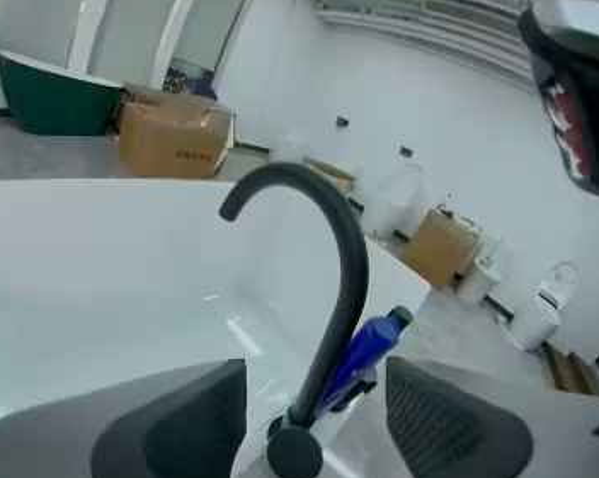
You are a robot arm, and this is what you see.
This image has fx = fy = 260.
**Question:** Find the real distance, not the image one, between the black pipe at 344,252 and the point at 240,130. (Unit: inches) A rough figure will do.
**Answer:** 167 in

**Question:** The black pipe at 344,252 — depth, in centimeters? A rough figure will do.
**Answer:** 22 cm

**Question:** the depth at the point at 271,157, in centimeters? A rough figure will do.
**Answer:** 390 cm

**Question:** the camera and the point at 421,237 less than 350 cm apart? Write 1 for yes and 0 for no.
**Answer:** 1

